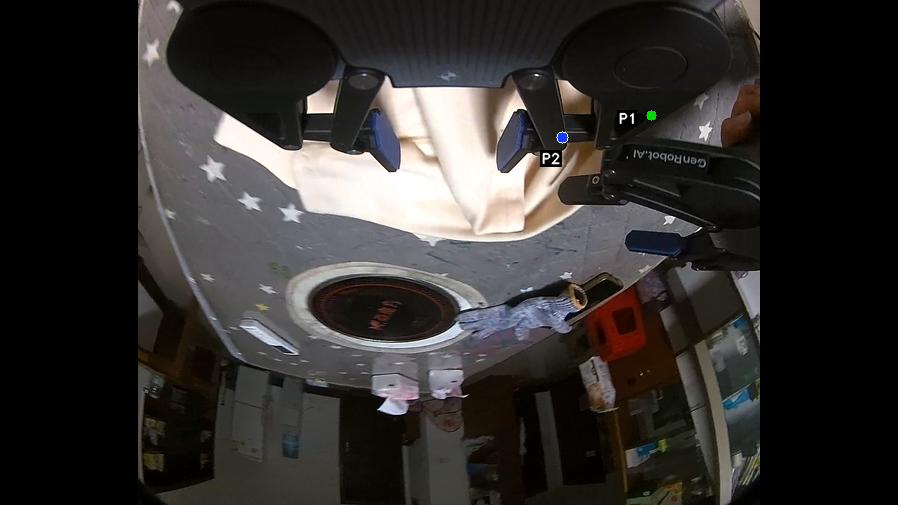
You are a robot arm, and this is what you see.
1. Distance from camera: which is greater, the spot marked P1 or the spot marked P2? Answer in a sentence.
Of the two, the spot marked P1 and the spot marked P2, the farther is the spot marked P2.
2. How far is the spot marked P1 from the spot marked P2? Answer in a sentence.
Between the spot marked P1 and the spot marked P2, the distance is 1.2 in.
